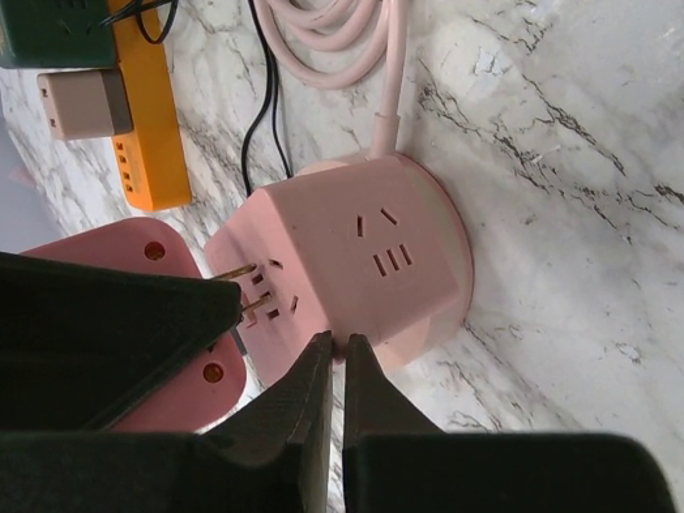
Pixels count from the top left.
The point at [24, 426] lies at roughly 12.2 centimetres from the camera.
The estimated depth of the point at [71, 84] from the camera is 32.7 centimetres.
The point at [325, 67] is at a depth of 24.6 centimetres.
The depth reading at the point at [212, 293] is 14.7 centimetres.
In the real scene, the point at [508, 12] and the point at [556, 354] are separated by 12.6 centimetres, point to point.
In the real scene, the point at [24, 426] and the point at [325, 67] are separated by 19.2 centimetres, point to point.
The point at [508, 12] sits 17.2 centimetres from the camera.
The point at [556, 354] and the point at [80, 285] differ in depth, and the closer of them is the point at [80, 285].
